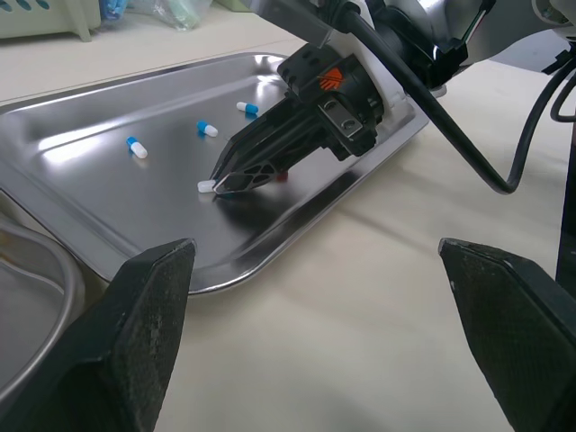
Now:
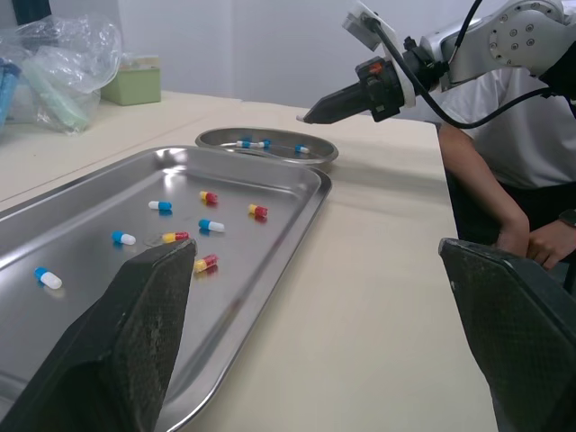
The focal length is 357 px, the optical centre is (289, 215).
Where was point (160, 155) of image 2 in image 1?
[258, 61]
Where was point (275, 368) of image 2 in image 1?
[320, 275]
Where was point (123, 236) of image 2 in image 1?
[207, 127]
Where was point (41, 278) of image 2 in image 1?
[131, 146]
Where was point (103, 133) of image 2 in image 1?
[210, 34]
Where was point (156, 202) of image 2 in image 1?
[244, 104]
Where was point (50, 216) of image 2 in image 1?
[148, 95]
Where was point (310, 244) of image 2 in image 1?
[388, 175]
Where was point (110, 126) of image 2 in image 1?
[217, 28]
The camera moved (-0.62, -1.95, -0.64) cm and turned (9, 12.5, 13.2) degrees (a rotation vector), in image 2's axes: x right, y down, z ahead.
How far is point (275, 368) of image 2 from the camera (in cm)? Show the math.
Same point in image 1: (320, 275)
Lens distortion: small
Without the rotation = (320, 275) rotated by (-9, -12.5, -13.2) degrees = (262, 334)
Shift in y = 334 - 368 = -34 px
Pixels from centre = 334 - 215 = 119 px
Depth = (focal length × move down - pixels from centre × move ahead) / shift = (357 × (-1.95) - 119 × (-0.64)) / (-34) = (-696.15 - (-76.16)) / (-34) = -619.99 / (-34) = 18.2 cm
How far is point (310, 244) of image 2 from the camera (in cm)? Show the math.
Same point in image 1: (388, 175)
Lens distortion: small
Without the rotation = (388, 175) rotated by (-9, -12.5, -13.2) degrees = (303, 219)
Shift in y = 219 - 244 = -25 px
Pixels from centre = 219 - 215 = 4 px
Depth = (focal length × move down - pixels from centre × move ahead) / shift = (357 × (-1.95) - 4 × (-0.64)) / (-25) = (-696.15 - (-2.56)) / (-25) = -693.59 / (-25) = 27.7 cm
